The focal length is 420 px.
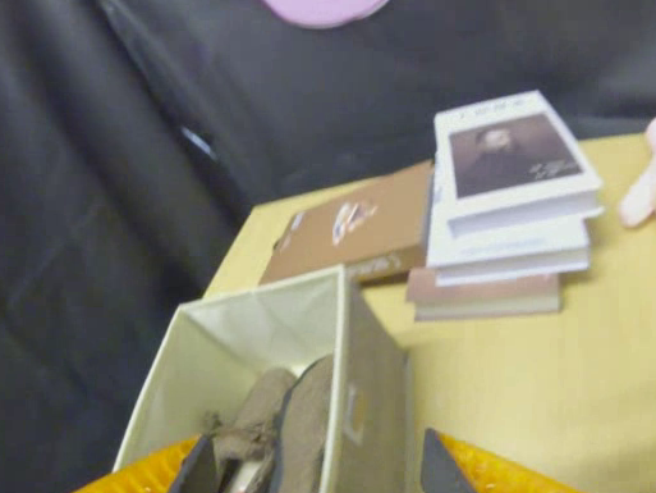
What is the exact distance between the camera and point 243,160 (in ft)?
3.359

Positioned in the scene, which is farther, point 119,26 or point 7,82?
point 119,26

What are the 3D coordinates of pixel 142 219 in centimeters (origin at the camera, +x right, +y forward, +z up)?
(-42.7, 90.4, 7.8)

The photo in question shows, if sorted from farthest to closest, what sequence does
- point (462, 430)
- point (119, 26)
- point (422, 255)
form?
point (119, 26)
point (422, 255)
point (462, 430)

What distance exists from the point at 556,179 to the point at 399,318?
26.0 cm

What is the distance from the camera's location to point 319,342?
1.394 ft

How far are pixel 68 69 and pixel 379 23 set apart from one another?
0.682m

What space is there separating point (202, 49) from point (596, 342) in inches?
39.22

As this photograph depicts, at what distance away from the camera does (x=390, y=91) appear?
83.0cm

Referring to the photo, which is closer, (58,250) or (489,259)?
(489,259)

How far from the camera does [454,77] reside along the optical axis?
760 mm

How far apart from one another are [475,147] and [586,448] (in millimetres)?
424

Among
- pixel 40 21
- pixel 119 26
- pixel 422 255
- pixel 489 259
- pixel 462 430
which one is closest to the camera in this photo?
pixel 462 430

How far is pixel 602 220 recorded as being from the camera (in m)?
0.458

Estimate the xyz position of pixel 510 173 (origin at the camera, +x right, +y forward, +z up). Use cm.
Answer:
(20.4, 43.5, 9.7)

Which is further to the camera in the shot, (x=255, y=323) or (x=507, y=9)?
(x=507, y=9)

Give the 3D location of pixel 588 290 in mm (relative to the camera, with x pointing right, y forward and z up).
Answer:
(287, 396, -48)

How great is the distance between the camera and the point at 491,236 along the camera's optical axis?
419 mm

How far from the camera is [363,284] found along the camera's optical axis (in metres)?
0.569

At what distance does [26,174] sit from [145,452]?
67.7 cm

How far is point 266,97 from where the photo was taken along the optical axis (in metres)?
0.921

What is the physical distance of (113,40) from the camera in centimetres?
80.3

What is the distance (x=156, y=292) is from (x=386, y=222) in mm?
603
